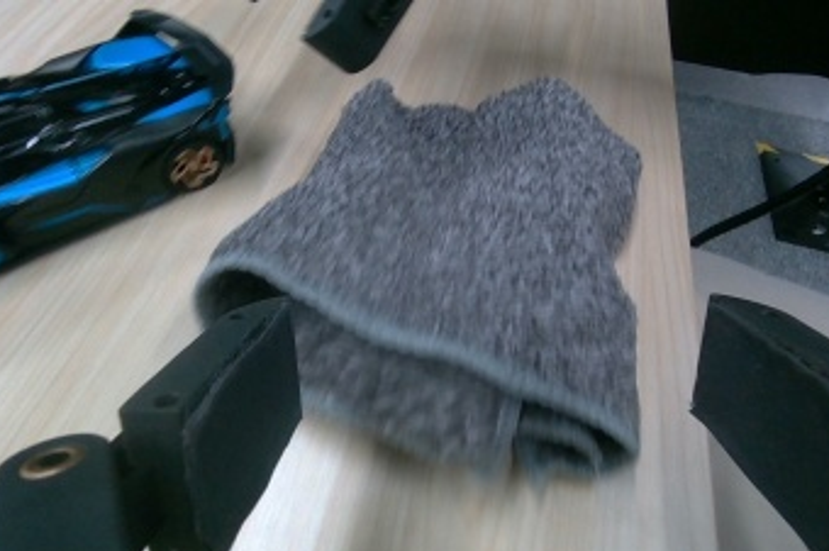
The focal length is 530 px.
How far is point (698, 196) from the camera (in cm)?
117.7
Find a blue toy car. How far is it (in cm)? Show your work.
Location: (71, 142)
Edges: (33, 72), (99, 226)
Span in the image = sqrt((99 - 33)^2 + (226 - 72)^2) = 168 px
Real span: about 5.7 cm
Depth = focal length * real span / span in the image = 530 * 5.7 / 168 = 18.0 cm
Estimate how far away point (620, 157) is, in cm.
22.1
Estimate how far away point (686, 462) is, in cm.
16.6
